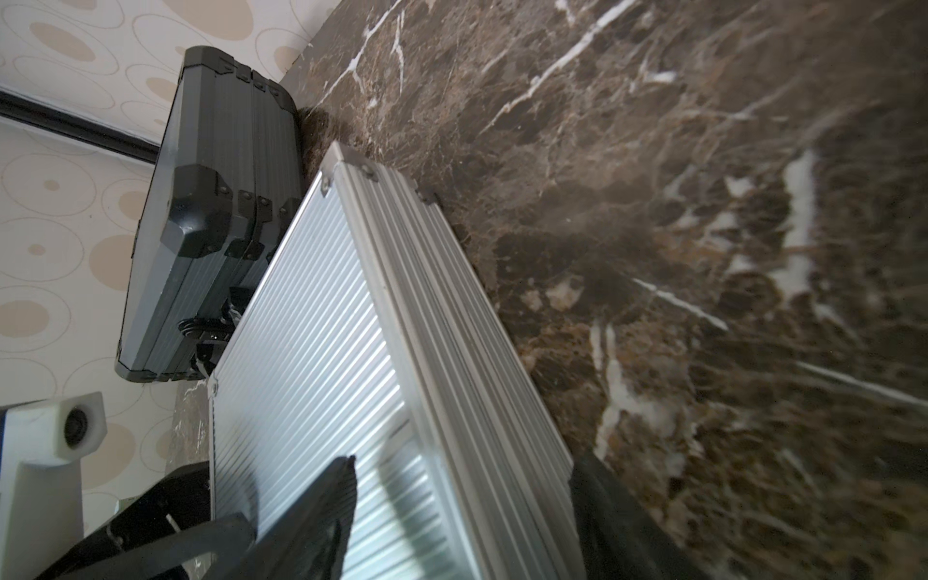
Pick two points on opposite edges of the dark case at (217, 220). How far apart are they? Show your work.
Actual span ~ 35.7 cm
Endpoints: (174, 379), (258, 73)
Span in pixels = sqrt((258 - 174)**2 + (379 - 73)**2) = 317 px
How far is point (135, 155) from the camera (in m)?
0.66
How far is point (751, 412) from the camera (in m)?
0.09
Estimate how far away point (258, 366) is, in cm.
19.6
